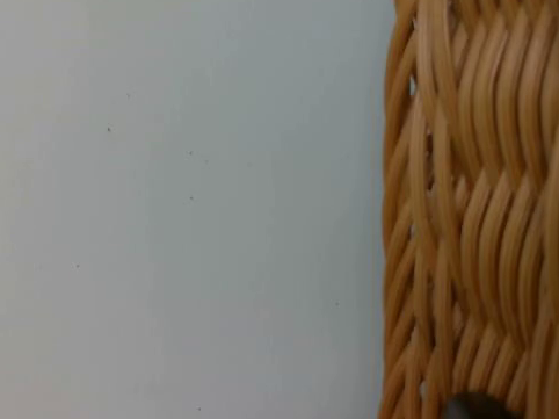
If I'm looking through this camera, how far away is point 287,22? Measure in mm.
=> 275 millimeters.
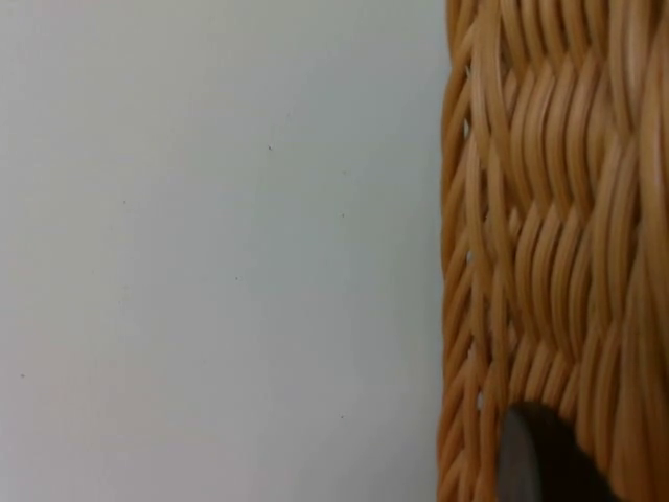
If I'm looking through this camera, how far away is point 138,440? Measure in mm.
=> 207 millimeters.
